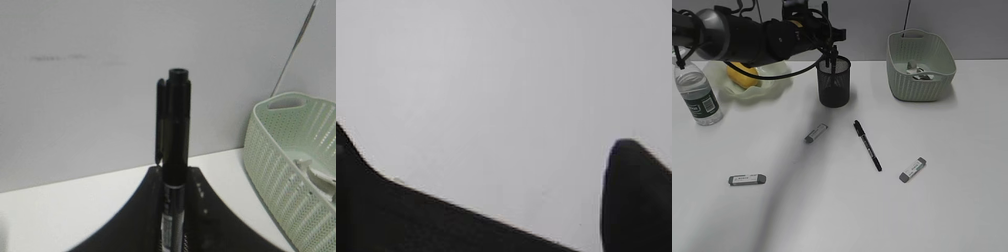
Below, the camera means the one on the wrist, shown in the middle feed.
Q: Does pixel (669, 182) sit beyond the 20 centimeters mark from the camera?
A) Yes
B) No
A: B
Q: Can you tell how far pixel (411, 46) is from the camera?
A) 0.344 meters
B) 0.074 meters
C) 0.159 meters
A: A
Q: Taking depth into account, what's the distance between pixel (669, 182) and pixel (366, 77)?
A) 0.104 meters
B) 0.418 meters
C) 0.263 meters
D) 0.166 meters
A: C
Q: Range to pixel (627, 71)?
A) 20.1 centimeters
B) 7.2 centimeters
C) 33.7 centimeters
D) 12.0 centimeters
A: C
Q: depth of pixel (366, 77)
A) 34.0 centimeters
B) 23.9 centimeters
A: A
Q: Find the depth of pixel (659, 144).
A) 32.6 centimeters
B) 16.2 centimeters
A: A
